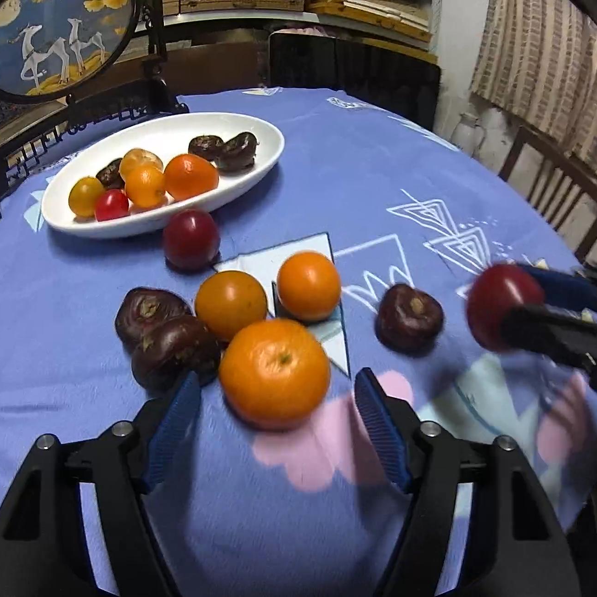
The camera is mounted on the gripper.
Give me the width of the large orange seen at (274, 368), please. Give it in centimeters.
=> 4.3
What distance separates the large orange seen at (274, 368) from the white oval plate seen at (166, 135) in centimeters?
=> 35.1
The large orange seen at (274, 368) or the white oval plate seen at (166, 135): which one is nearer the camera?
=> large orange
